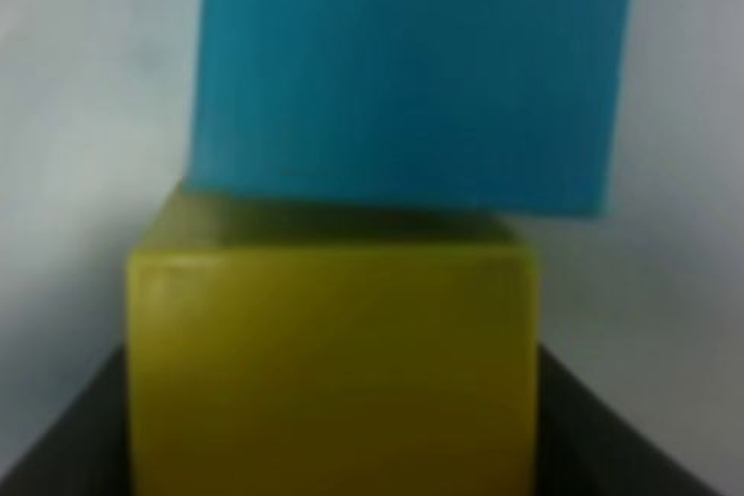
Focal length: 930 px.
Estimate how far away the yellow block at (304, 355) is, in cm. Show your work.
Real size ~ 4.3 cm
Edges: (129, 355), (536, 355)
Size in pixels = 536 - 129 = 407 px
Depth = focal length * real size / size in pixels = 930 * 4.3 / 407 = 9.8 cm
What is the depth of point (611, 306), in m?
0.130
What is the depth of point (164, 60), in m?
0.128
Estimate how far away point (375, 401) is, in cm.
9.8
